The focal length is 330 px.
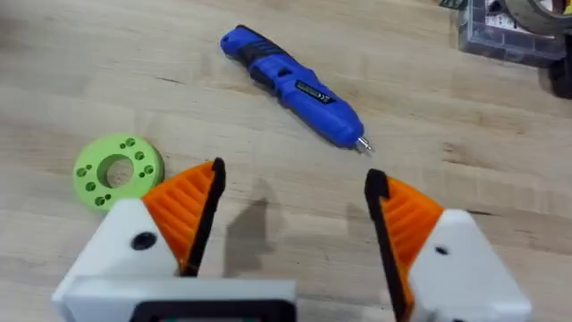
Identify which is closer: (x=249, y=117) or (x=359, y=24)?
(x=249, y=117)

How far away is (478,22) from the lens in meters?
0.430

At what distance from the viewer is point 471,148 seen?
415mm

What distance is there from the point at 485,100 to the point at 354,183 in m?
0.219

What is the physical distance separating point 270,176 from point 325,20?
234 mm

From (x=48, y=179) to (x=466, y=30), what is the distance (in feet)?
1.781

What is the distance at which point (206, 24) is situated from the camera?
0.433 metres

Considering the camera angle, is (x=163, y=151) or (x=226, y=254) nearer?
(x=226, y=254)

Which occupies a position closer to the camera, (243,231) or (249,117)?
(243,231)

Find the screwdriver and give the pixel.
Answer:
[295, 85]

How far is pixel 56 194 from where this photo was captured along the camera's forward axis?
1.170 feet

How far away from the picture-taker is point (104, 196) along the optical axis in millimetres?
342

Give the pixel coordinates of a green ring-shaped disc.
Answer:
(117, 168)

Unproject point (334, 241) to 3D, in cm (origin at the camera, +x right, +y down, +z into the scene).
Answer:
(5.0, 9.7, 36.8)

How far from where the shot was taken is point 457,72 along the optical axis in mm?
445

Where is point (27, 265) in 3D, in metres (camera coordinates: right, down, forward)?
(-0.269, 0.112, 0.335)

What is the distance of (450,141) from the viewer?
1.362 ft

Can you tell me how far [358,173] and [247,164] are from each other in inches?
5.27

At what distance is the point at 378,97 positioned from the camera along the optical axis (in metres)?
0.424
